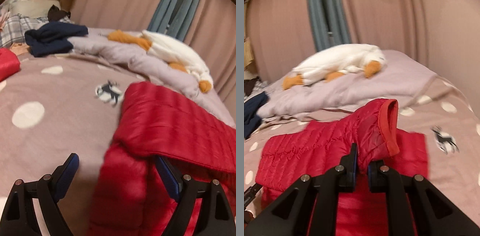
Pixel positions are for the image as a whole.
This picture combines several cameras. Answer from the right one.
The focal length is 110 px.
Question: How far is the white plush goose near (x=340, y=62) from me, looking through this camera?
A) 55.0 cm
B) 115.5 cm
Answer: A

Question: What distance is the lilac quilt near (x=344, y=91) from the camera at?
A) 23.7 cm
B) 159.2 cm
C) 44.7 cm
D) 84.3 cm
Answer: C

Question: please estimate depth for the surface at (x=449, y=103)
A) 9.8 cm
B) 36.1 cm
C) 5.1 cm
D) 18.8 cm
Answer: B

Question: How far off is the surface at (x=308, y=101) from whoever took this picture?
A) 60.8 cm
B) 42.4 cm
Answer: B

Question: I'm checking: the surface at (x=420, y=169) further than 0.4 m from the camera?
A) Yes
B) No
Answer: B

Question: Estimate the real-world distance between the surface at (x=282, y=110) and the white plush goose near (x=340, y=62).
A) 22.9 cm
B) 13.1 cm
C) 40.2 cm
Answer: C

